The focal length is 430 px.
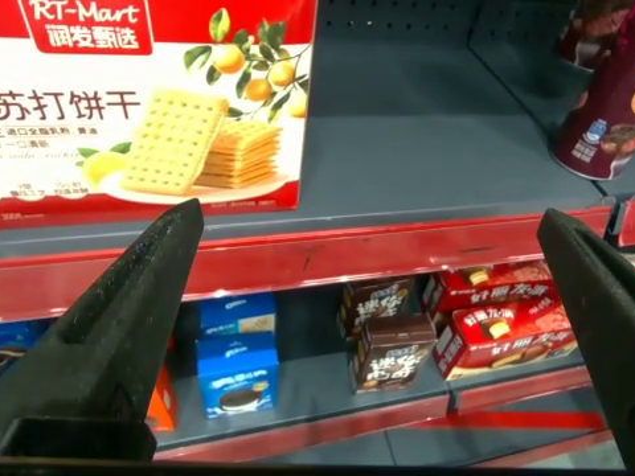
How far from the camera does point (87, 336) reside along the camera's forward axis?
8.2 centimetres

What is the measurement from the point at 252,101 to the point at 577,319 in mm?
210

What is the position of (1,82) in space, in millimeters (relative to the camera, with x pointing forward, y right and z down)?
(231, -164, -81)

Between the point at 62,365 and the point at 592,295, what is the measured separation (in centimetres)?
11.0

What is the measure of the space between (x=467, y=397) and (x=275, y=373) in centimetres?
33.3

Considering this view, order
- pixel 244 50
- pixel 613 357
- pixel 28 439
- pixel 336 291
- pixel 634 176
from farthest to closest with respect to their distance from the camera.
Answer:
pixel 336 291
pixel 634 176
pixel 244 50
pixel 613 357
pixel 28 439

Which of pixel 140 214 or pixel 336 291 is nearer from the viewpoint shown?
pixel 140 214

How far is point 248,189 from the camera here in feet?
1.020

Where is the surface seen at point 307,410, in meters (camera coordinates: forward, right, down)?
(0.639, -0.014, 0.256)

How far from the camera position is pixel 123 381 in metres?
0.083

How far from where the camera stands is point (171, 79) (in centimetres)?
24.0

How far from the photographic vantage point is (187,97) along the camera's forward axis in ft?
0.816

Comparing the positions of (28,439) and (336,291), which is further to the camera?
(336,291)

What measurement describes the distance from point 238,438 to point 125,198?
1.443 feet

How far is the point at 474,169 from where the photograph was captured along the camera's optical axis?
1.249ft

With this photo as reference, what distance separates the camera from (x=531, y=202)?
14.27 inches

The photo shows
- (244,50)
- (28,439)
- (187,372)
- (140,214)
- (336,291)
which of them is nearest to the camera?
(28,439)

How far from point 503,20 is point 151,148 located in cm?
47.9

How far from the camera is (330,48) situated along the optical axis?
0.482 meters

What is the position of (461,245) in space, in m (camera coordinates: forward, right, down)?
(0.357, 0.120, 0.006)

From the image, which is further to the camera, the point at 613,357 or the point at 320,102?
the point at 320,102

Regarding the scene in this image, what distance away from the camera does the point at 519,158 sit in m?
0.399

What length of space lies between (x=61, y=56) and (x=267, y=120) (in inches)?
4.37
